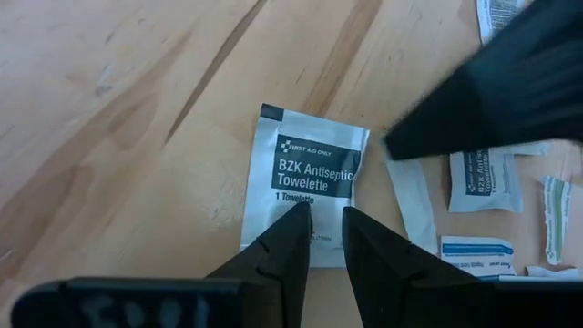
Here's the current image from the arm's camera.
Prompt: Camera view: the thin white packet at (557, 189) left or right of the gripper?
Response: right

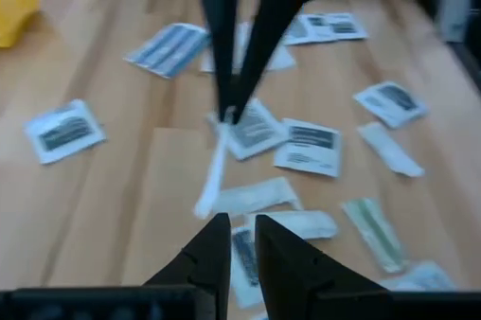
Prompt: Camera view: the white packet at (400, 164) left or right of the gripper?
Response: right

